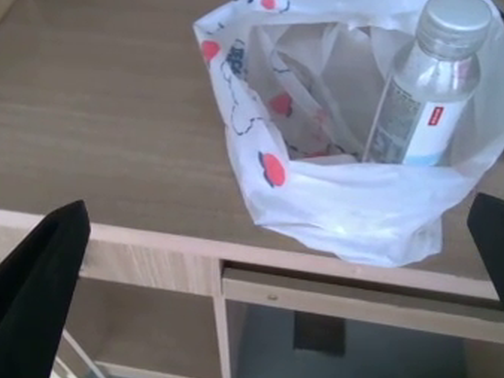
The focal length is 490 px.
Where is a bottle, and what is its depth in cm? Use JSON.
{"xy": [434, 70], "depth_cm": 30.2}
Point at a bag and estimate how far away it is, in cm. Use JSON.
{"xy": [301, 40], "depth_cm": 54.5}
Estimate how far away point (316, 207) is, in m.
0.370
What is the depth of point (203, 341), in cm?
100.3
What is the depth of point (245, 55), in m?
0.508
